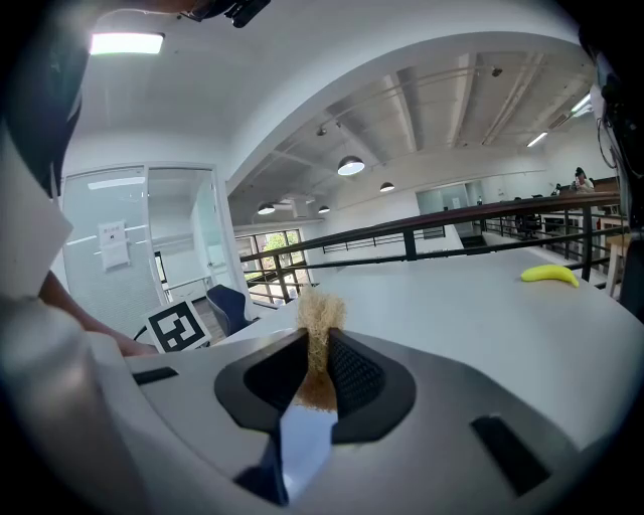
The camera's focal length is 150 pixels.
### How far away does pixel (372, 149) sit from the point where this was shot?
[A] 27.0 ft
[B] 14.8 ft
B

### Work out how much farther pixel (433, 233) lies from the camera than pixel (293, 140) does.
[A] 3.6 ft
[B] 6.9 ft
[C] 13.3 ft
B

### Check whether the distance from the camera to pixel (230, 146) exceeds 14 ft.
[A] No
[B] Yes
A

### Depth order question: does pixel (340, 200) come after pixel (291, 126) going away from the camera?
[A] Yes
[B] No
A

